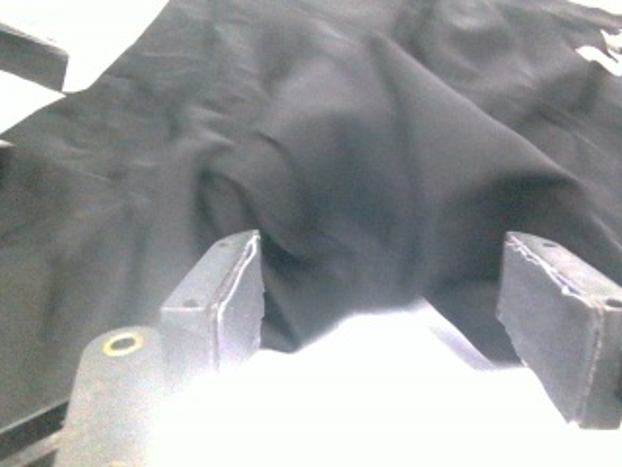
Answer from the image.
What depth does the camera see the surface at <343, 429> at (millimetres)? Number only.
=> 137
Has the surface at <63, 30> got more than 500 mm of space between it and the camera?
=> no
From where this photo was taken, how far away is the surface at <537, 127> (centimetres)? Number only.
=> 19.7
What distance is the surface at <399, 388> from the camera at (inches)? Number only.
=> 5.6
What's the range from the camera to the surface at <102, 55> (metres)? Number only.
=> 0.270
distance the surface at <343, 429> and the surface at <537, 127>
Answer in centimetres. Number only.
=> 16.4
